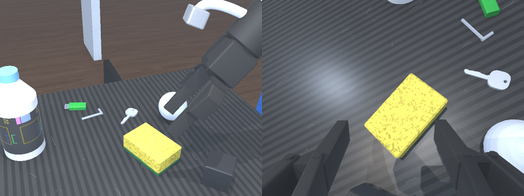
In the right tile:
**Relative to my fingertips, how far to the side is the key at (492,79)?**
right by 0.125 m

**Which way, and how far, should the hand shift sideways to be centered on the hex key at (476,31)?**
right by 0.115 m

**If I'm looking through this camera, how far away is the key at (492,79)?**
0.214 m

